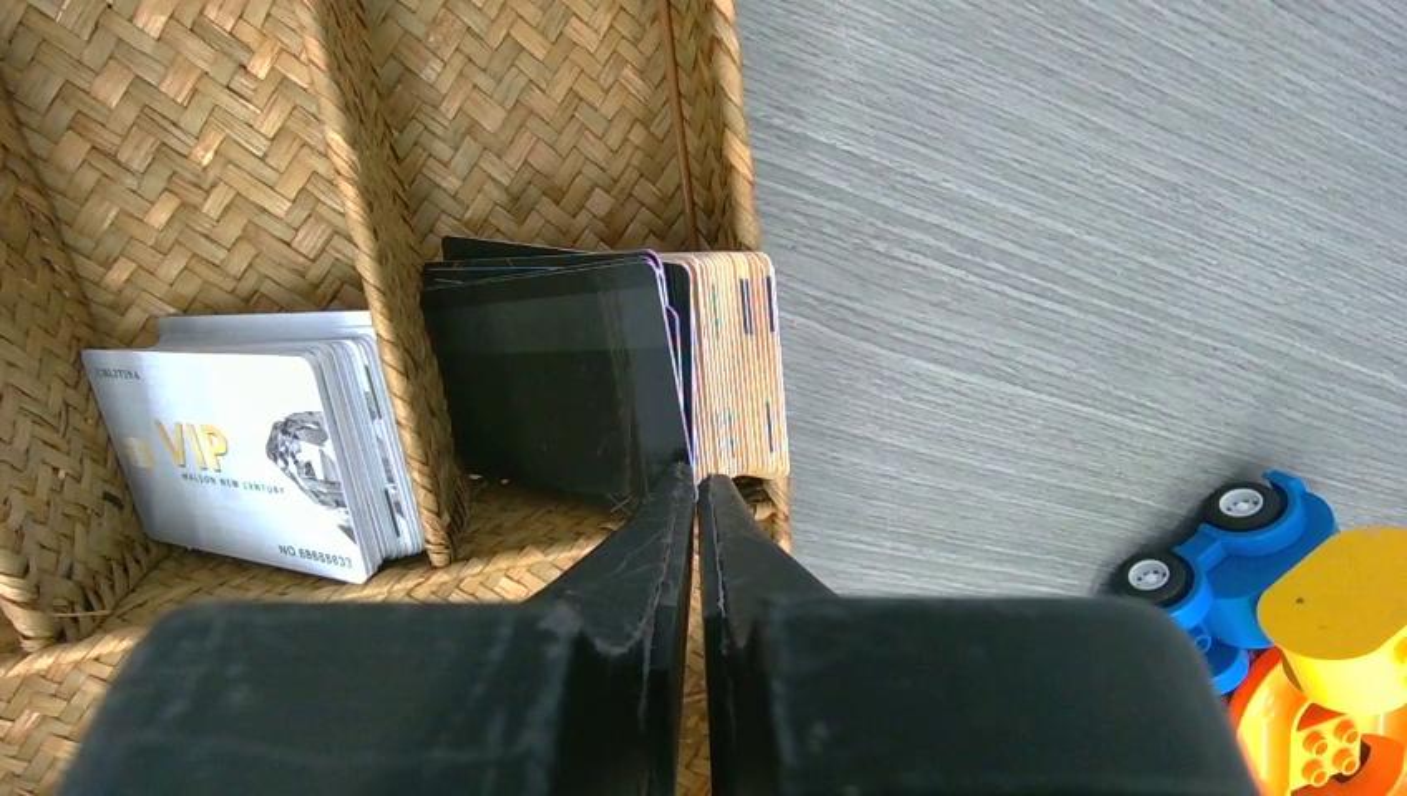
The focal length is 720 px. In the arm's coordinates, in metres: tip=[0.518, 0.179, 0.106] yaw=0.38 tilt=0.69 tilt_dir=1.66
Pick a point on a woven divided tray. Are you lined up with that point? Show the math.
Woven divided tray: at (256, 145)
Spot straight below the gripper: (678, 458)
Error right in the image: about -0.102 m
Error up in the image: about 0.074 m
Image right, in the arm's axes = (cos(yaw), sin(yaw)) = (cos(0.38), sin(0.38)) = (0.929, 0.371)
Image up, in the arm's axes = (-sin(yaw), cos(yaw)) = (-0.371, 0.929)
Move = error right * image right + error up * image up = -0.102 * (0.929, 0.371) + 0.074 * (-0.371, 0.929) = (-0.122, 0.031) m
Goal = tip + move = (0.518, 0.179) + (-0.122, 0.031) = (0.396, 0.210) m
Distance to move = sqrt((-0.122)^2 + 0.031^2) = 0.126 m
Lined up (within 0.02 m)? 0.126 >= 0.02, so no
